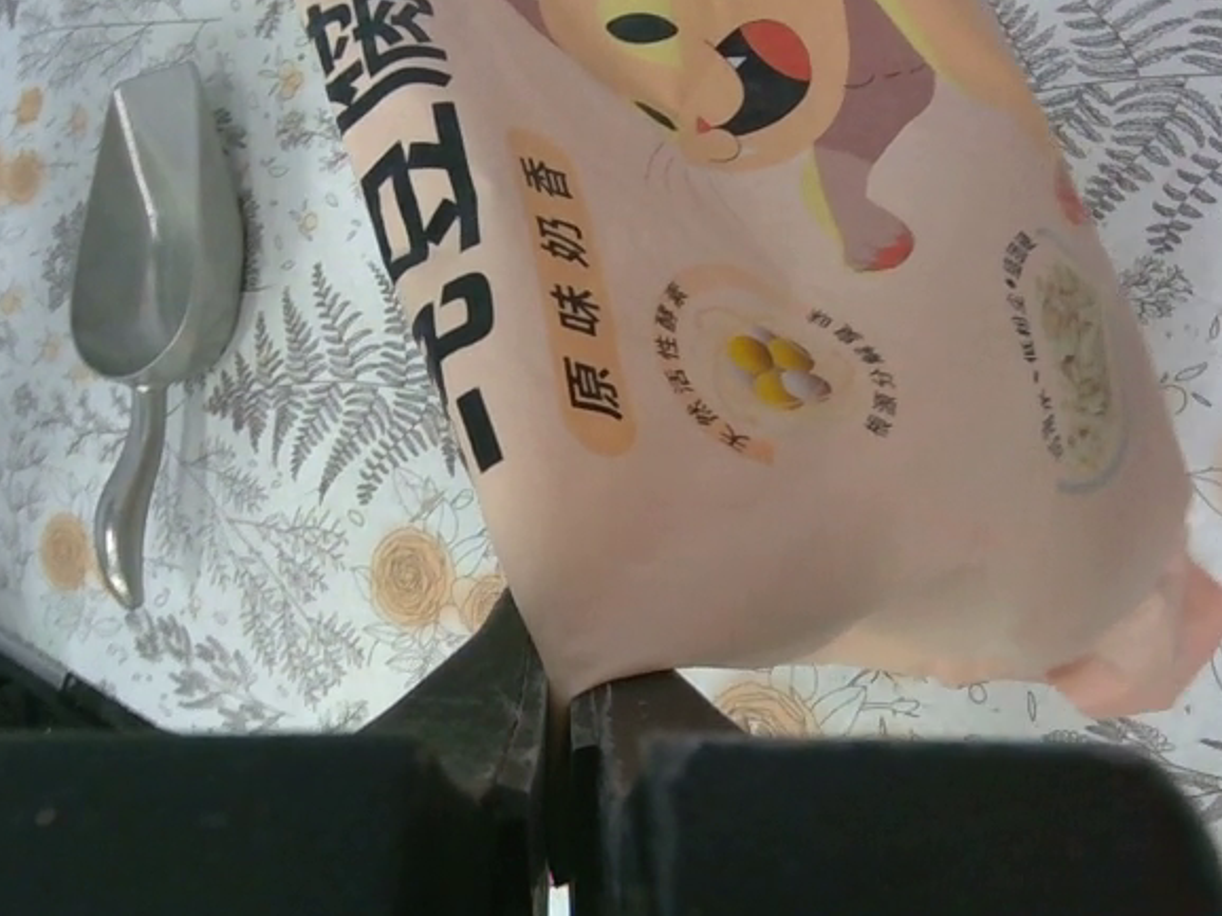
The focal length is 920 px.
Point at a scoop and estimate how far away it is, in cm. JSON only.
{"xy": [157, 286], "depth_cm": 43.3}
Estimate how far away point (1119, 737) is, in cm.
25.2
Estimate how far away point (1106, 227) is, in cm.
25.8
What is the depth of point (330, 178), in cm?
38.8
